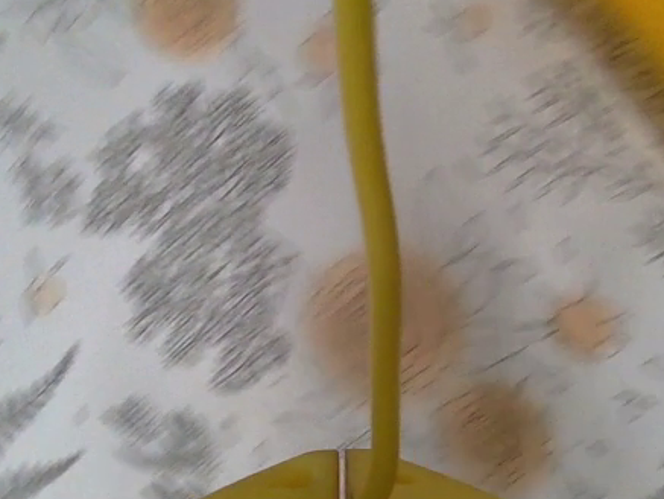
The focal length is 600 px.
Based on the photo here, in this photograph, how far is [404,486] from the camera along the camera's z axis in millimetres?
79

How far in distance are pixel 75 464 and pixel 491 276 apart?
4.80 inches

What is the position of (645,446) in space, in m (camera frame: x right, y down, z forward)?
(0.083, 0.052, 0.155)

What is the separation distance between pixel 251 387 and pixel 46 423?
56 mm

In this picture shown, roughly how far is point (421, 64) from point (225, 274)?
0.265 ft

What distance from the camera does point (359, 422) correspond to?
156 millimetres

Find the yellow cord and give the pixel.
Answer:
(368, 193)

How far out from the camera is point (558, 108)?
0.167 meters

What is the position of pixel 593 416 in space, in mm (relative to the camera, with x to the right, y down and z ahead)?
(69, 44, 156)

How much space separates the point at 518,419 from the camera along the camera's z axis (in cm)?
15.6

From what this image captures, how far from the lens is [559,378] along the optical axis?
157 mm

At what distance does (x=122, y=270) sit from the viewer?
0.532 feet

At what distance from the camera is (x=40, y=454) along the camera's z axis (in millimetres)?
156

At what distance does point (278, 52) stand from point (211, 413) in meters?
0.102

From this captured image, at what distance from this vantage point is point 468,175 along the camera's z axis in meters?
0.164
